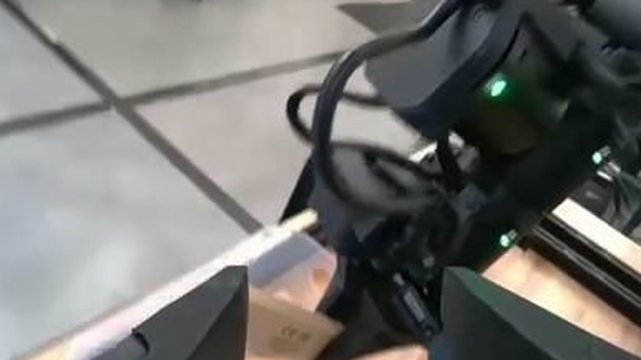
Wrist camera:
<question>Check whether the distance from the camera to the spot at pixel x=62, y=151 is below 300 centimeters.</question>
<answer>yes</answer>
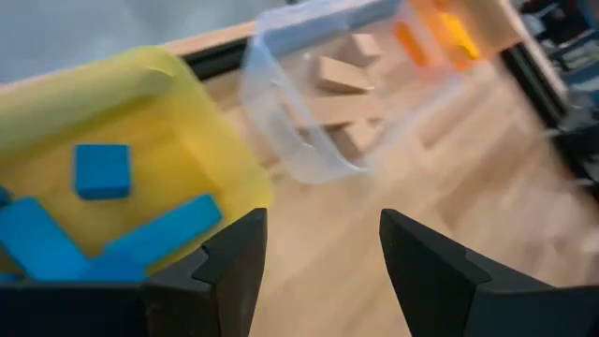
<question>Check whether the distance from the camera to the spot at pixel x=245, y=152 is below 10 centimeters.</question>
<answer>no</answer>
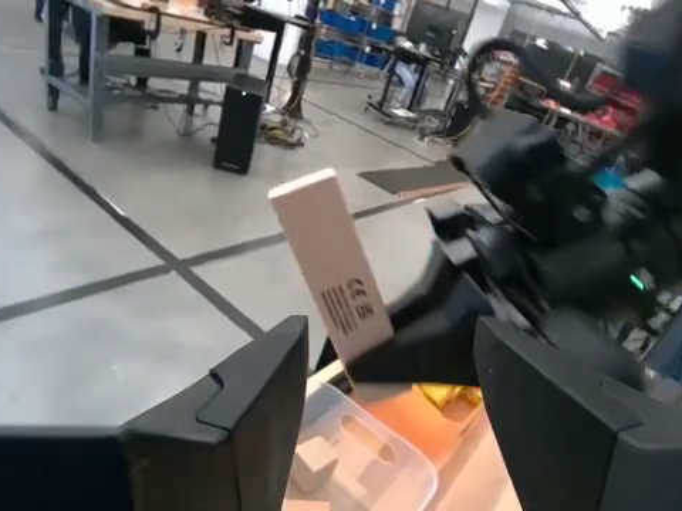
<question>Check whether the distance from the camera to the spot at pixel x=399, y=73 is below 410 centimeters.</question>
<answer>no</answer>
